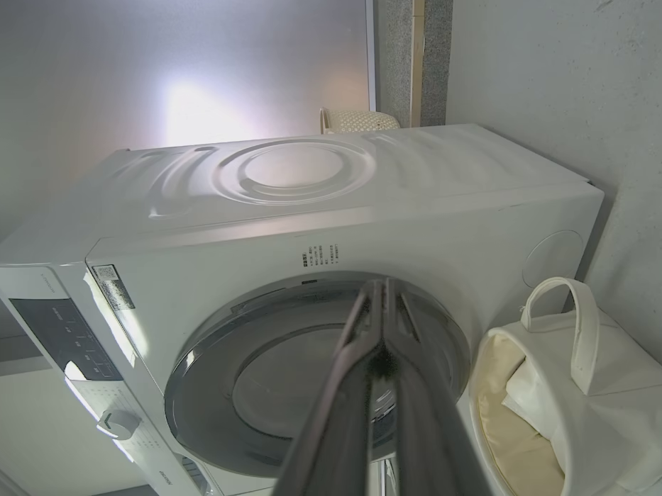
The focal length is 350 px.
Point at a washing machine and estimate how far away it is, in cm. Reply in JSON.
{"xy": [177, 280], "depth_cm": 42.9}
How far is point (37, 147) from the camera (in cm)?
106.5
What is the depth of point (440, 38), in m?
0.960
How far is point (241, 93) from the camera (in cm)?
116.8
